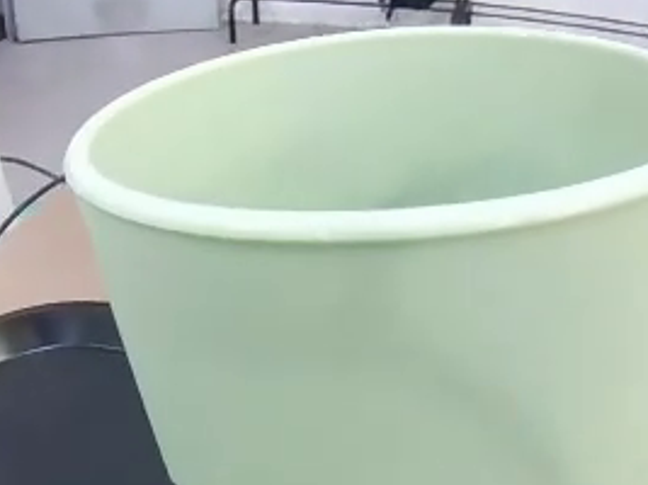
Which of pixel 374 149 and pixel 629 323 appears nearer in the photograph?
pixel 629 323

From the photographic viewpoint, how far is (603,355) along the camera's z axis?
7.8 centimetres

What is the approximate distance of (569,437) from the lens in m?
0.082

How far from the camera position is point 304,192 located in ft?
0.406

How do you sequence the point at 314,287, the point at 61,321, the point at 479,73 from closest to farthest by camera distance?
the point at 314,287 → the point at 479,73 → the point at 61,321

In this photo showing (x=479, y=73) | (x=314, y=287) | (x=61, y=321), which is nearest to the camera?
(x=314, y=287)

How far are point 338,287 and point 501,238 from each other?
1.3cm

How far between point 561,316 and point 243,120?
0.057m

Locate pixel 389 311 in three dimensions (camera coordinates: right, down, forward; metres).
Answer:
(0.005, 0.006, 0.071)

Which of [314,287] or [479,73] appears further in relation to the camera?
[479,73]

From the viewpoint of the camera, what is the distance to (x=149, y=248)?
3.00 inches

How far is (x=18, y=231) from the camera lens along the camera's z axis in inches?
17.28

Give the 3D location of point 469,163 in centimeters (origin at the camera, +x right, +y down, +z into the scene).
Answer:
(2.0, -1.1, 12.3)

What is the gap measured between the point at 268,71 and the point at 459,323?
0.056 metres

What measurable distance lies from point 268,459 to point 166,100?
0.153 feet

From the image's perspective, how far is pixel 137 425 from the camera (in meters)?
0.301

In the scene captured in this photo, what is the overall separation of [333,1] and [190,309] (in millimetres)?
4112

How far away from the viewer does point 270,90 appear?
11.7cm

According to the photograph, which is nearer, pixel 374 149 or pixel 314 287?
pixel 314 287

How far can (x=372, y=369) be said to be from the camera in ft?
0.244

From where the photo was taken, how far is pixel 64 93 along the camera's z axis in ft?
11.201

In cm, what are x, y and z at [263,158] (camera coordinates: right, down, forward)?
(-0.8, -1.1, 11.9)
